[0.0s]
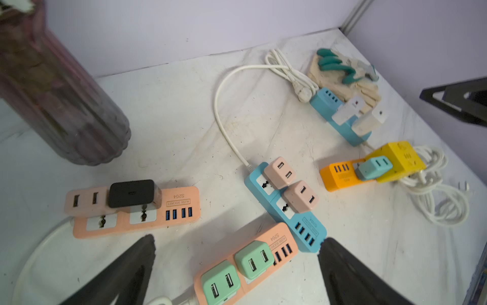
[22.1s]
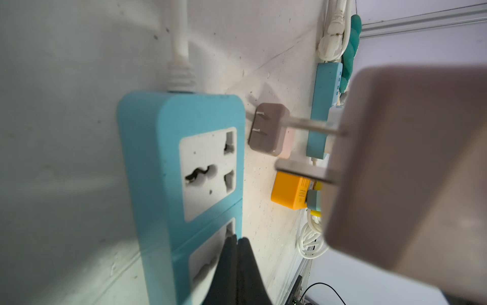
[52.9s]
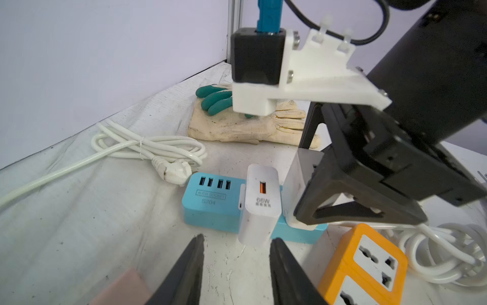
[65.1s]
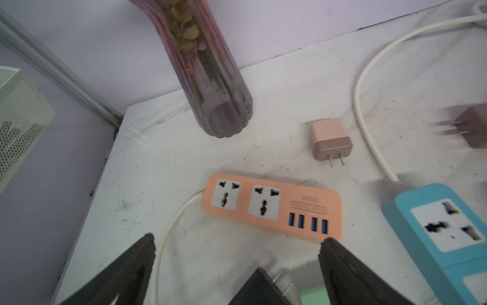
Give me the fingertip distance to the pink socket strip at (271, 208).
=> 10.3 centimeters
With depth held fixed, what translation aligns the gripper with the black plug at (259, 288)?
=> 1.9 centimeters right / 9.5 centimeters down
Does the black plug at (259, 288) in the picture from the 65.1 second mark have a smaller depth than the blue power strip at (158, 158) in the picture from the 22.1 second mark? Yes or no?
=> no
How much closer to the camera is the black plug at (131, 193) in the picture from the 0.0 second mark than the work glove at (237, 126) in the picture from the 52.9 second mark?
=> 11.3 centimeters
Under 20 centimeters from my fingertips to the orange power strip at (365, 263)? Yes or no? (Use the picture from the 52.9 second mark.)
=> yes
